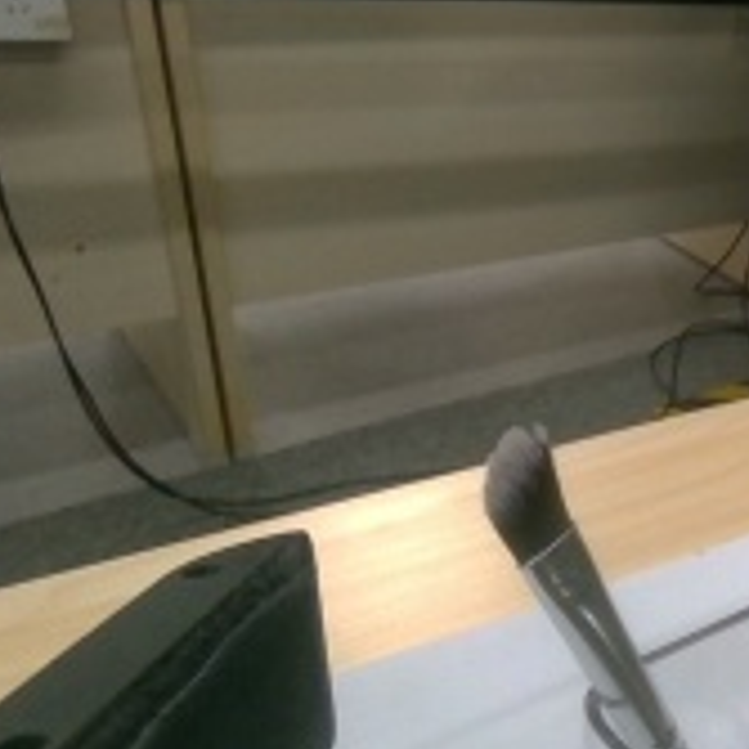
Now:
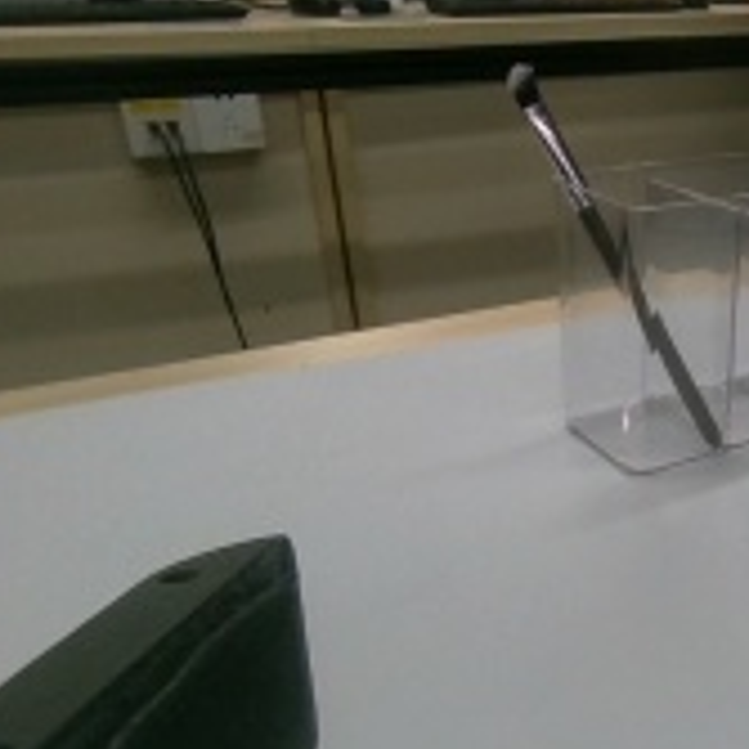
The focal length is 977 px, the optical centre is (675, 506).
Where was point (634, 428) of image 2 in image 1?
out of view
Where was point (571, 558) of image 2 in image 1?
out of view
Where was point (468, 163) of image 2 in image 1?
[350, 78]
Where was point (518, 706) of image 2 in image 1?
out of view
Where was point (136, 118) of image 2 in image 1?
out of view
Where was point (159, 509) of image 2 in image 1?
out of view
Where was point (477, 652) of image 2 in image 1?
out of view
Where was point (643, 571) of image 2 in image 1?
out of view
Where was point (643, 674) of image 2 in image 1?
out of view
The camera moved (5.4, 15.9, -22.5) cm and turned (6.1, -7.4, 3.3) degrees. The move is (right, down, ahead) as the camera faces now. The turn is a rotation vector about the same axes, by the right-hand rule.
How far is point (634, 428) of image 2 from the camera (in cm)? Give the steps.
Match in image 1: out of view, so can't triangulate
Depth ≈ 35.7 cm
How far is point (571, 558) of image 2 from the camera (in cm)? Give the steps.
Match in image 1: out of view, so can't triangulate
Depth ≈ 31.7 cm
